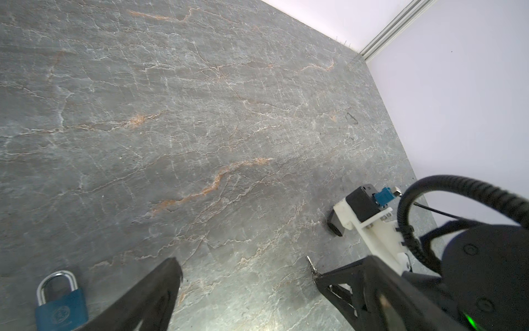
Prompt: How do I get my jaws over to the blue padlock at 61,303? Need all three directions.
Response: Left by 154 millimeters; down by 63 millimeters; forward by 21 millimeters

Prompt: What about the key at 311,264, within 80 millimeters of the jaw tips?
Response: No

